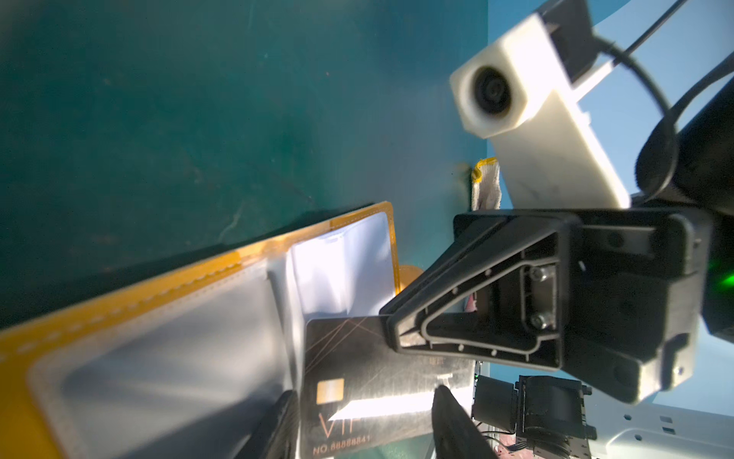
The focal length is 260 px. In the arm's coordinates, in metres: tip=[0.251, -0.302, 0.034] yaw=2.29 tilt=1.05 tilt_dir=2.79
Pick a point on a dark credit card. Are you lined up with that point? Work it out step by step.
Dark credit card: pixel (377, 378)
Where the gripper would land if lowered straight down: (328, 391)
Gap right in the picture ≈ 0.018 m
Gap up in the picture ≈ 0.000 m
Picture right, in the arm's axes = (cos(yaw), sin(yaw)) = (cos(2.29), sin(2.29)) = (-0.659, 0.752)
Picture up, in the arm's axes = (-sin(yaw), cos(yaw)) = (-0.752, -0.659)
Move = gap right × picture right + gap up × picture up = 0.018 × (-0.659, 0.752) + 0.000 × (-0.752, -0.659) = (-0.012, 0.014) m
New position = tip + move = (0.251, -0.302) + (-0.012, 0.014) = (0.239, -0.288) m
Length of the move = √((-0.012)² + 0.014²) = 0.018 m
Lined up (within 0.02 m)? 0.018 < 0.02, so yes
